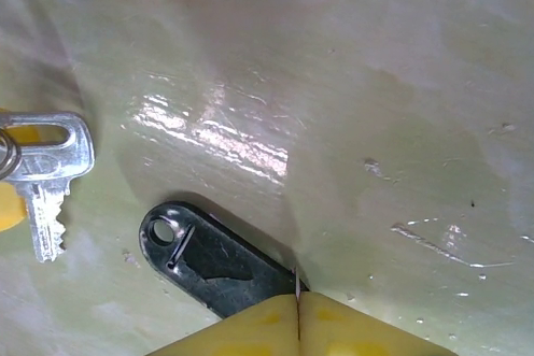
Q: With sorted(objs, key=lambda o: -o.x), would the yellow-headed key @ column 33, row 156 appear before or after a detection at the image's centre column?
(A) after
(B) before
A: (A) after
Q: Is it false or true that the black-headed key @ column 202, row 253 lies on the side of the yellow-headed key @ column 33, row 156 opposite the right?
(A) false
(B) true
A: (A) false
